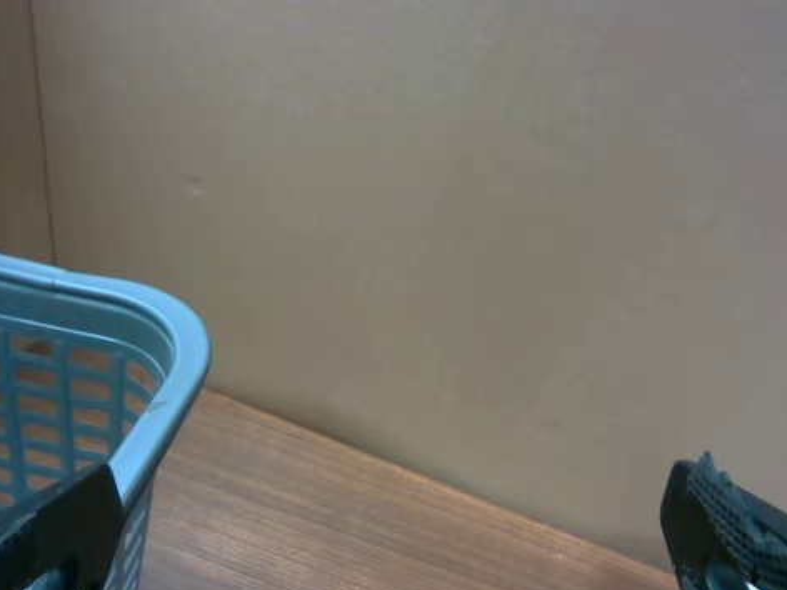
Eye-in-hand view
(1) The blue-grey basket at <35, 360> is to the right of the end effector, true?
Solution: no
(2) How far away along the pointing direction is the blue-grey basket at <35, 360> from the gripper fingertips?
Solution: ~8.1 in
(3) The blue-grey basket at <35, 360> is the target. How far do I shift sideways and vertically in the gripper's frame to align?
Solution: 8.6 in left, 4.1 in down
